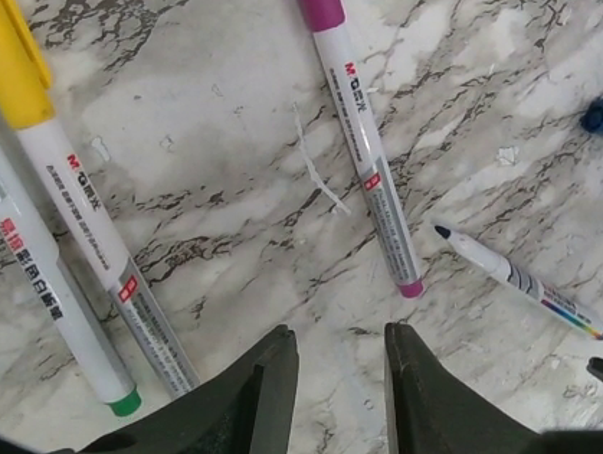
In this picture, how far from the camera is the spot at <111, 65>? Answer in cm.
around 15 centimetres

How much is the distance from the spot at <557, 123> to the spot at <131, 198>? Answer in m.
around 0.17 metres

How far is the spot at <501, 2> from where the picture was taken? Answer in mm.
around 195 millimetres

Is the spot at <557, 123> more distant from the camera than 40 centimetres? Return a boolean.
false

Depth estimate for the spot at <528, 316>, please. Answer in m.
around 0.25 metres

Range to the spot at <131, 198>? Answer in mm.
around 165 millimetres

